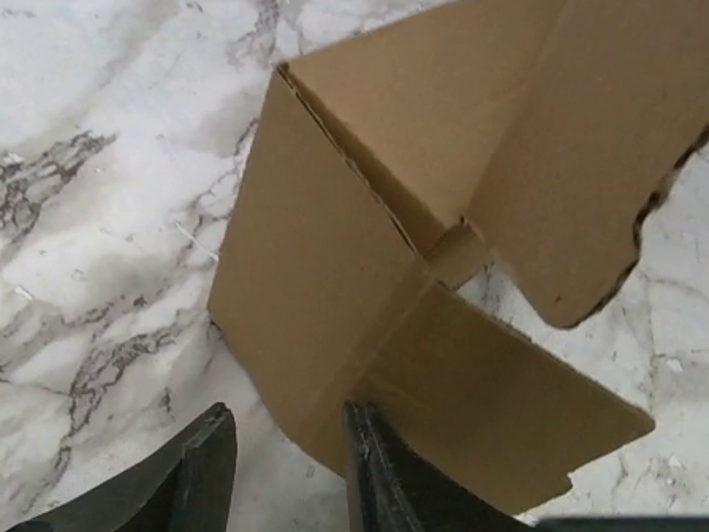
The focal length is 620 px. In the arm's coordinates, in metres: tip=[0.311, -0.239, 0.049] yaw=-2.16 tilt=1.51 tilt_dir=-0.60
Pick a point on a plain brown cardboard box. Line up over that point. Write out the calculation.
Plain brown cardboard box: at (557, 105)
Going straight down, the gripper lands at: (268, 475)
Offset right in the picture: about 0.023 m
Offset up in the picture: about 0.002 m
Picture right, in the arm's axes = (cos(yaw), sin(yaw)) = (cos(-2.16), sin(-2.16)) = (-0.556, -0.831)
Picture up, in the arm's axes = (-sin(yaw), cos(yaw)) = (0.831, -0.556)
Move = offset right * picture right + offset up * picture up = 0.023 * (-0.556, -0.831) + 0.002 * (0.831, -0.556) = (-0.011, -0.020) m
Target = tip + move = (0.311, -0.239) + (-0.011, -0.020) = (0.300, -0.259) m
Distance to move = sqrt((-0.011)^2 + (-0.020)^2) = 0.023 m
Lined up before the move (within 0.02 m)? 0.023 >= 0.02, so no
